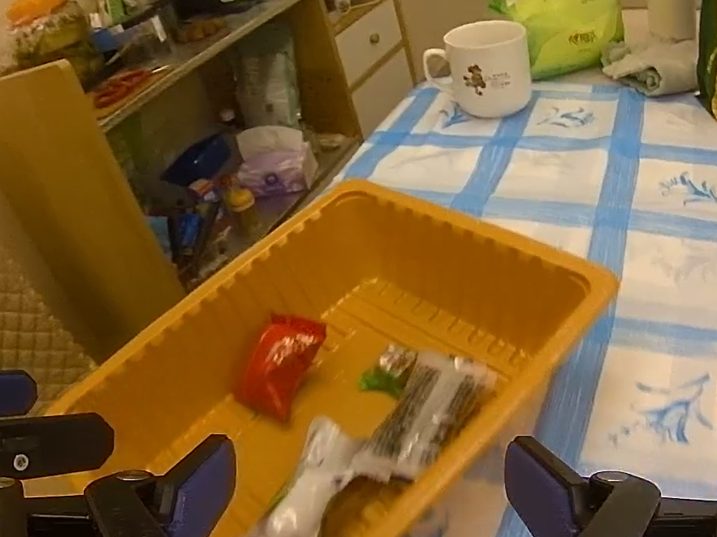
The distance from the camera to the orange tray is 0.36 meters.
Measured along its longest side, the red packet at x=283, y=362 is about 0.06 meters.
To fit around the red packet at x=283, y=362, the fingers should spread 0.04 meters.
Measured from the camera, the closer of the white-and-green packet at x=291, y=528 and the small green-ended sweet is the white-and-green packet.
The estimated depth of the red packet at x=283, y=362 from the camera is 0.36 meters.
